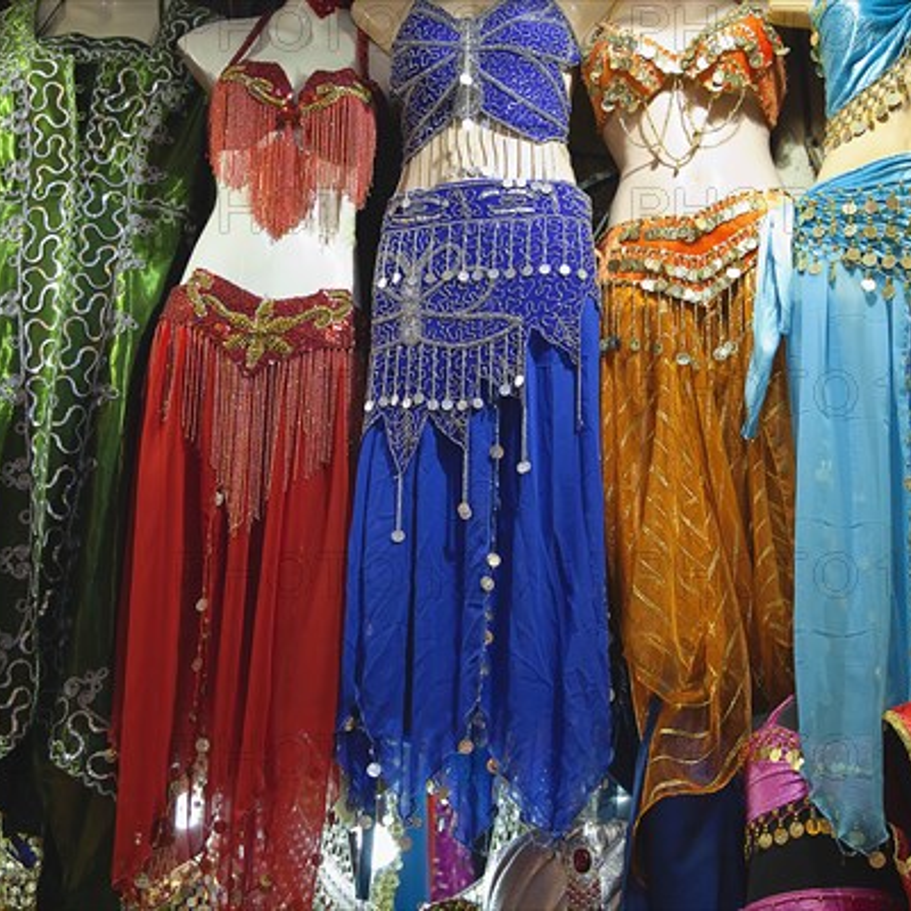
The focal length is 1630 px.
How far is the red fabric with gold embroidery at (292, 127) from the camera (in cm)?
274.2
